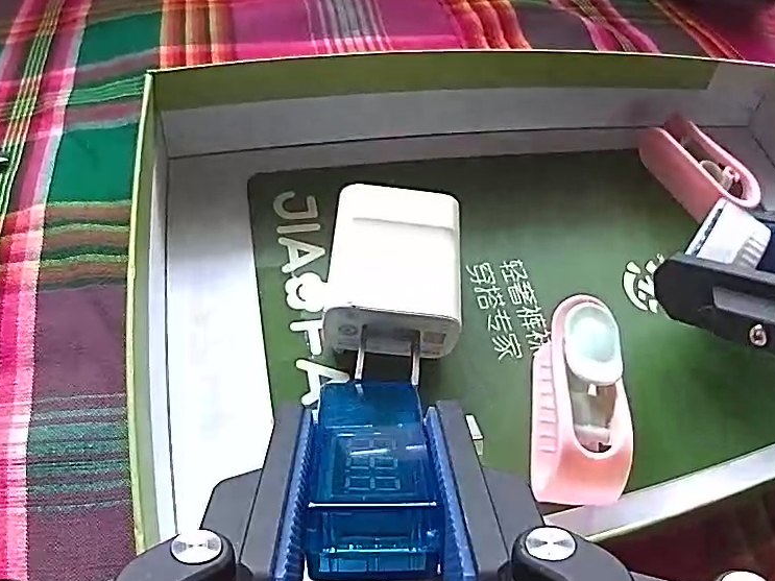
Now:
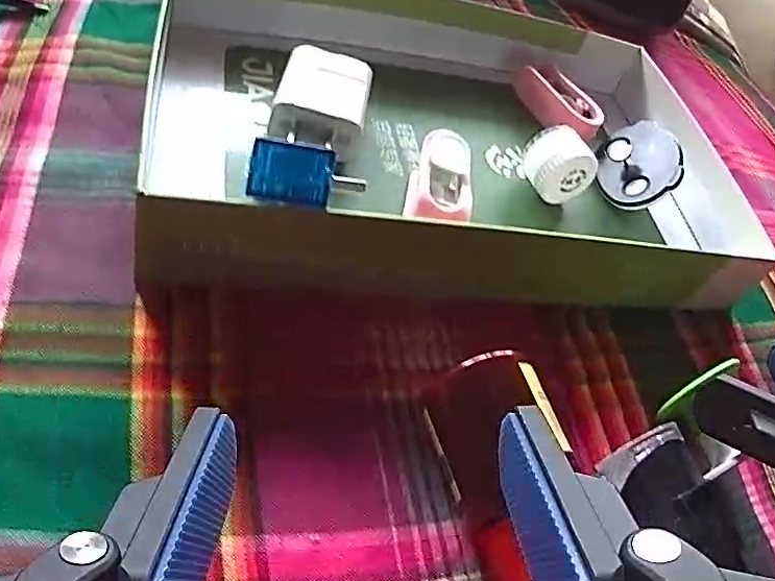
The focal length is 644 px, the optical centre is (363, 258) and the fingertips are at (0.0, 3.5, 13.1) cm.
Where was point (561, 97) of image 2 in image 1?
[702, 167]
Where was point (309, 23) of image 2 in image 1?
[354, 119]
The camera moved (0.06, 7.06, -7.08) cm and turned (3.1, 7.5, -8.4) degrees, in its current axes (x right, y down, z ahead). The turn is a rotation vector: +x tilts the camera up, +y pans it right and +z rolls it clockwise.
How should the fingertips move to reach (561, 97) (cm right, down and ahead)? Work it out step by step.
Match in image 1: (702, 167)
Lens distortion: large, but it has little effect on this depth
With the camera's turn undone = (702, 167) rotated by (-3.1, -7.5, 8.4) degrees = (606, 248)
Parallax in y = 248 - 97 = 151 px
Pixels from centre = 248 - 258 = -10 px
Depth = (focal length * move down - pixels from centre * move ahead) / parallax = (644 * 7.06 - (-10) * (-7.08)) / 151 = (4546.64 - 70.8) / 151 = 4475.84 / 151 = 29.6 cm
Right of the camera ~ 9.7 cm
Down from the camera ~ -7.8 cm
Offset = (right, down, depth) - fingertips = (9.7, -7.8, 29.6) - (0.0, 3.5, 13.1) = (9.7, -11.3, 16.5) cm
Between the fingers? no
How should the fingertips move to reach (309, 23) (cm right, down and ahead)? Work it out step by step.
Match in image 1: (354, 119)
Lens distortion: too large to triangulate
Depth ~ 27.5 cm
Right of the camera ~ -2.4 cm
Down from the camera ~ -10.5 cm
Offset = (right, down, depth) - fingertips = (-2.4, -10.5, 27.5) - (0.0, 3.5, 13.1) = (-2.4, -14.0, 14.4) cm
Between the fingers? no
